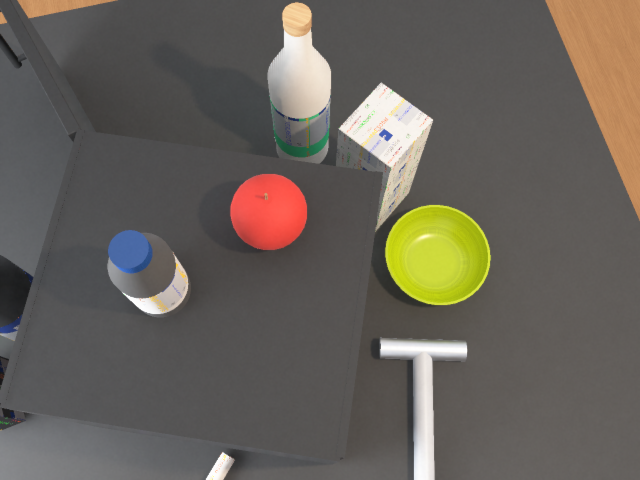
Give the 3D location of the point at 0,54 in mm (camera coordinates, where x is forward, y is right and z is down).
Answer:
(1040, -483, -281)

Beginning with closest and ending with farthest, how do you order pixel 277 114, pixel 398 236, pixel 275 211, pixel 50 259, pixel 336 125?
pixel 275 211
pixel 50 259
pixel 277 114
pixel 398 236
pixel 336 125

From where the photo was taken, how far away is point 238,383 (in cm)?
59.7

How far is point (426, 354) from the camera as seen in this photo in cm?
87.5

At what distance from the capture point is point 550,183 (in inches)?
38.53

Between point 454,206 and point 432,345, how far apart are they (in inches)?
8.17

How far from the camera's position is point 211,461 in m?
0.856

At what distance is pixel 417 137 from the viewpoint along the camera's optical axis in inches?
29.99

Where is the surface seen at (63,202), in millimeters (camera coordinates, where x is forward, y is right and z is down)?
(649, -242, -35)

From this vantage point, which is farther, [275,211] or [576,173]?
[576,173]

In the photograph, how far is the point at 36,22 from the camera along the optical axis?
1.059 meters

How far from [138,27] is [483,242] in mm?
613

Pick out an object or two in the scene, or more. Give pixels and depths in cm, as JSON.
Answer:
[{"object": "bottle", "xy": [300, 91], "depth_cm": 79.4}]

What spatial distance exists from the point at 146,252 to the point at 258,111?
21.36 inches

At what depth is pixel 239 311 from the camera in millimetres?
617

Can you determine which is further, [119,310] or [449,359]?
[449,359]

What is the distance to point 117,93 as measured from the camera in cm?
102.0

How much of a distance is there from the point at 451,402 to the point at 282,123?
0.416 m
